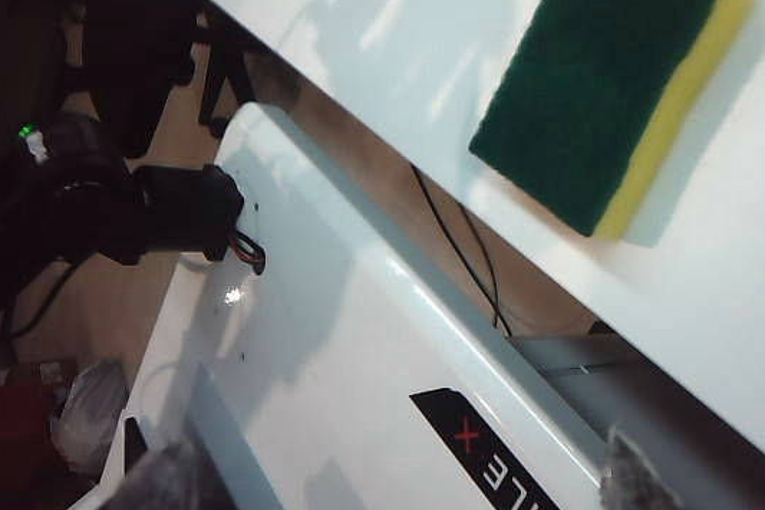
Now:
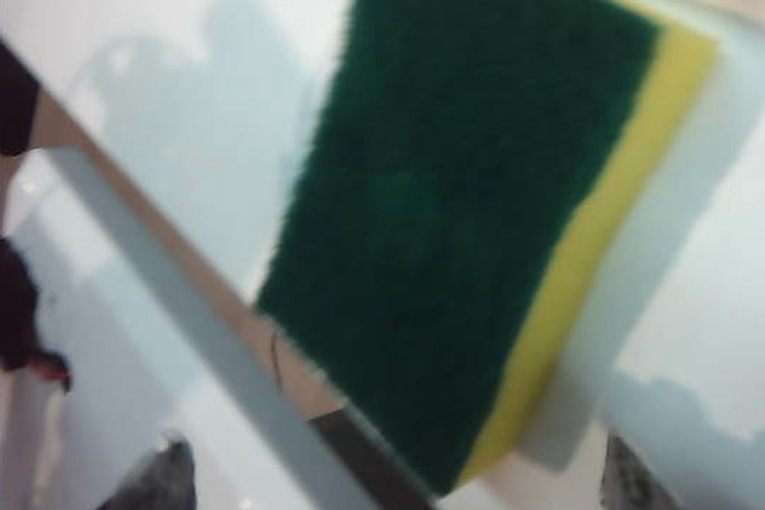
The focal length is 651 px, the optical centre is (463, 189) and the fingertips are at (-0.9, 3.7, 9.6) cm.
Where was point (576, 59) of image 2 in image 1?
out of view
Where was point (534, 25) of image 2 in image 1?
out of view
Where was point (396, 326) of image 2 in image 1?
[565, 146]
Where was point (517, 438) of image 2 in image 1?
[626, 228]
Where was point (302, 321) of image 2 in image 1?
[500, 153]
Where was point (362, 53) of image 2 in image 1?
out of view
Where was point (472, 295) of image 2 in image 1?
[615, 119]
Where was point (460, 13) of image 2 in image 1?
out of view
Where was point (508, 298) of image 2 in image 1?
[637, 115]
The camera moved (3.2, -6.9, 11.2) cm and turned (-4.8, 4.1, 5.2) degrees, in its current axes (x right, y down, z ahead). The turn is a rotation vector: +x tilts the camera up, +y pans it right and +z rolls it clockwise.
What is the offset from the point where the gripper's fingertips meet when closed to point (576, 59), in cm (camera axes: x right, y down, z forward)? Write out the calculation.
In image 1: out of view, so can't triangulate
Depth ~ 10.6 cm
Right of the camera = (x - centre x) * depth / focal length = (576 - 463) * 10.6 / 651 = 1.8 cm
Down from the camera = (y - centre y) * depth / focal length = (59 - 189) * 10.6 / 651 = -2.1 cm
Offset = (right, down, depth) - fingertips = (1.8, -2.1, 10.6) - (-0.9, 3.7, 9.6) = (2.7, -5.8, 1.0) cm
Would closing now pinch that exact spot? no
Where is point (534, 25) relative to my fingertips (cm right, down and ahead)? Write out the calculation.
In image 1: out of view, so can't triangulate
Depth ~ 11.0 cm
Right of the camera = (x - centre x) * depth / focal length = (534 - 463) * 11.0 / 651 = 1.2 cm
Down from the camera = (y - centre y) * depth / focal length = (25 - 189) * 11.0 / 651 = -2.8 cm
Offset = (right, down, depth) - fingertips = (1.2, -2.8, 11.0) - (-0.9, 3.7, 9.6) = (2.1, -6.5, 1.4) cm
Would closing now pinch that exact spot? no
